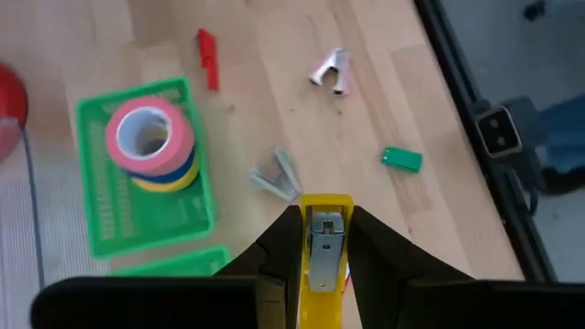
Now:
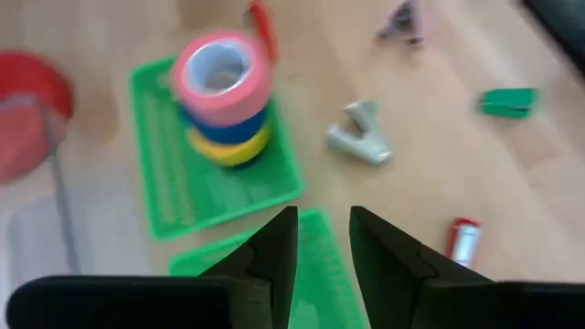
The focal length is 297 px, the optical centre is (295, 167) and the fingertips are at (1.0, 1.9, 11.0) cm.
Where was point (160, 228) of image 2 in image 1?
[98, 247]
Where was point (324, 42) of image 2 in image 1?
[262, 78]
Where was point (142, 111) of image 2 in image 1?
[87, 145]
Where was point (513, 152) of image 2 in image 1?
[400, 200]
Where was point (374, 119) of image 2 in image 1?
[289, 164]
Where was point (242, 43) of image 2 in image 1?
[168, 109]
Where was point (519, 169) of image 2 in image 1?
[403, 215]
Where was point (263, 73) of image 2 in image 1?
[187, 132]
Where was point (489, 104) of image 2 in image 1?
[388, 159]
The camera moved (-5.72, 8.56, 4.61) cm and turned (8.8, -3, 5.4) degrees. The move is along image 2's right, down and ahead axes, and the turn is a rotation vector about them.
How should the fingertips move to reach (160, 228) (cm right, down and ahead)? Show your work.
In image 1: (98, 247)
Lens distortion: small
With the camera's turn undone = (98, 247) rotated by (-8.8, 3, -5.4) degrees = (120, 313)
Parallax in y = 313 - 228 = 85 px
Pixels from centre = 313 - 167 = 146 px
Depth = (focal length · move down - pixels from centre · move ahead) / parallax = (297 · 8.56 - 146 · 4.61) / 85 = (2542.32 - 673.06) / 85 = 1869.26 / 85 = 22.0 cm
Right of the camera = (x - centre x) · depth / focal length = (160 - 295) · 22.0 / 297 = -10.0 cm
Down from the camera = (y - centre y) · depth / focal length = (228 - 167) · 22.0 / 297 = 4.5 cm
Offset = (right, down, depth) - fingertips = (-10.0, 4.5, 22.0) - (1.0, 1.9, 11.0) = (-11.0, 2.6, 11.0) cm
Would closing now pinch that exact spot? no
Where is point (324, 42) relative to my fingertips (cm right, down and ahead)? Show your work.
In image 1: (262, 78)
Lens distortion: small
With the camera's turn undone = (262, 78) rotated by (-8.8, 3, -5.4) degrees = (273, 129)
Parallax in y = 129 - 42 = 87 px
Pixels from centre = 129 - 167 = -38 px
Depth = (focal length · move down - pixels from centre · move ahead) / parallax = (297 · 8.56 - (-38) · 4.61) / 87 = (2542.32 - (-175.18)) / 87 = 2717.5 / 87 = 31.2 cm
Right of the camera = (x - centre x) · depth / focal length = (324 - 295) · 31.2 / 297 = 3.0 cm
Down from the camera = (y - centre y) · depth / focal length = (42 - 167) · 31.2 / 297 = -13.1 cm
Offset = (right, down, depth) - fingertips = (3.0, -13.1, 31.2) - (1.0, 1.9, 11.0) = (2.0, -15.0, 20.2) cm
Would closing now pinch that exact spot? no
